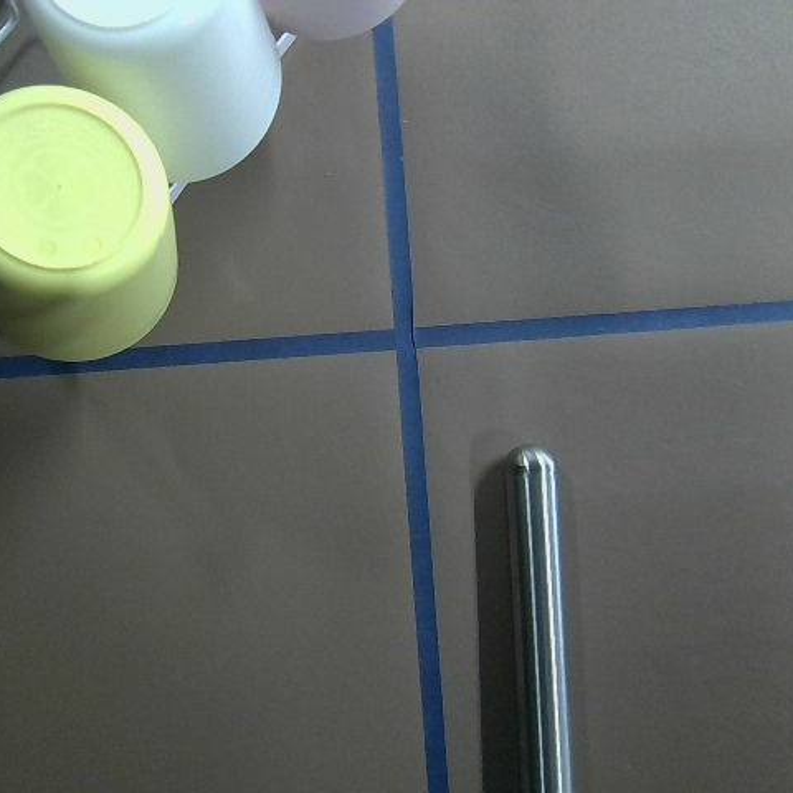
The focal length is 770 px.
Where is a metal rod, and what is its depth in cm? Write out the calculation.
Location: (532, 466)
Opposite edges: (516, 621), (564, 618)
Size in pixels = √((564 - 516)² + (621 - 618)²) = 48 px
True size ≈ 2.1 cm
Depth = focal length · true size / size in pixels = 770 · 2.1 / 48 = 33.7 cm
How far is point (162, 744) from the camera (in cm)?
35.9
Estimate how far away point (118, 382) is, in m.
0.356
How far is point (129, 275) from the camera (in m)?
0.208
